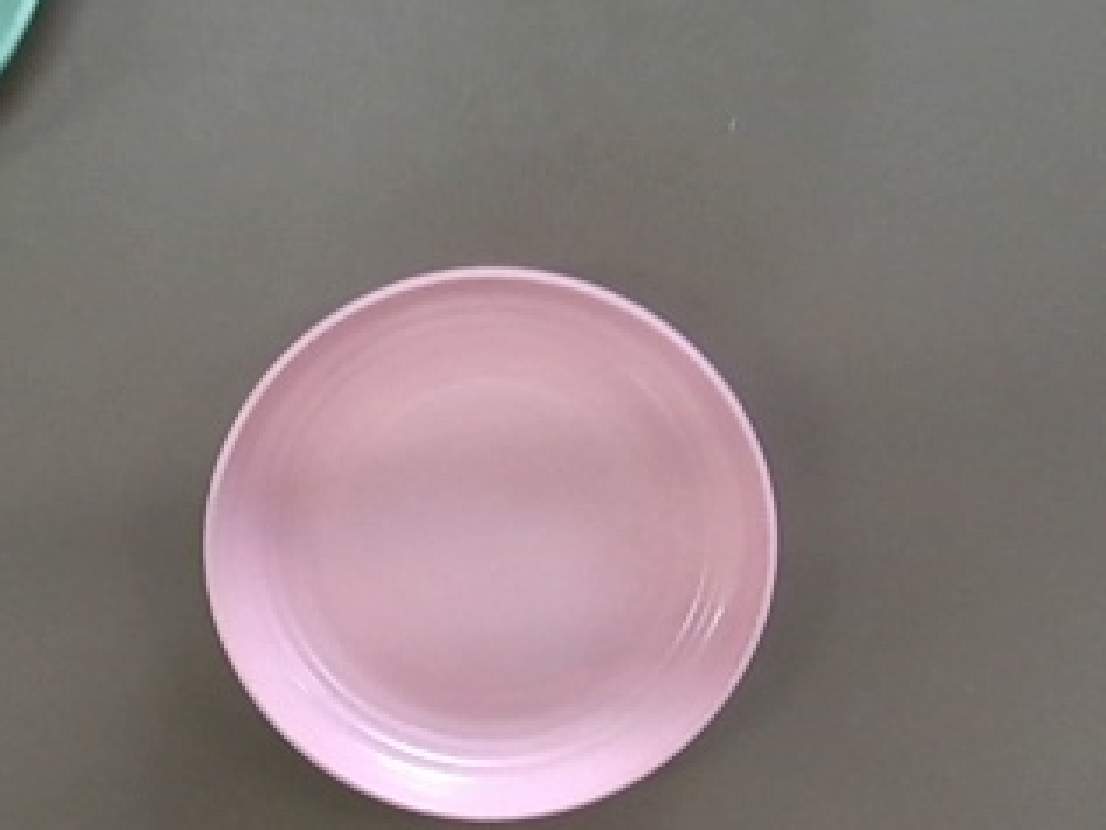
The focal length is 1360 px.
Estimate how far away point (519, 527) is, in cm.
49.1
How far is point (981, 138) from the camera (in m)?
0.46
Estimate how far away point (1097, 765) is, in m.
0.52
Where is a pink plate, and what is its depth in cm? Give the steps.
Pixel: (495, 530)
Endpoints: (208, 546), (775, 546)
Span in pixels = 775 - 208 = 567 px
Actual span: about 19.7 cm
Depth = focal length * actual span / span in pixels = 1360 * 19.7 / 567 = 47.3 cm
